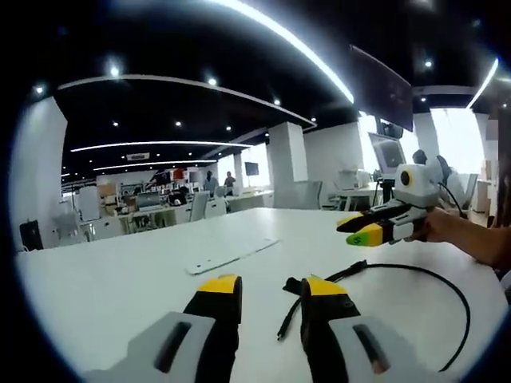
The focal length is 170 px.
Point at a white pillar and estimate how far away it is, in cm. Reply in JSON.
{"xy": [288, 157], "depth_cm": 396.4}
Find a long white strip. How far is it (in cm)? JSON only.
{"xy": [311, 57], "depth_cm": 149.2}
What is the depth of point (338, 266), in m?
0.29
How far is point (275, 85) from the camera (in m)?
2.67
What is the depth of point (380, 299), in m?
0.17
